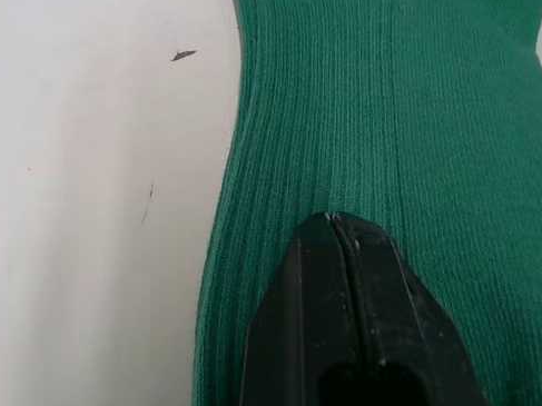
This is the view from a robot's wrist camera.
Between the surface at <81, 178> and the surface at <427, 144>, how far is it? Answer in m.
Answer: Straight line: 0.087 m.
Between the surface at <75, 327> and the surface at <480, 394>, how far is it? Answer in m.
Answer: Straight line: 0.081 m.
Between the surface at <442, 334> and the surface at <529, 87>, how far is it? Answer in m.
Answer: Straight line: 0.083 m.
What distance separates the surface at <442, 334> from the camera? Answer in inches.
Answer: About 2.4 in.
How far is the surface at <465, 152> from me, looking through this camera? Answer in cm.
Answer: Looks like 10.1 cm.
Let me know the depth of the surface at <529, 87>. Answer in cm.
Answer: Depth: 11.2 cm.
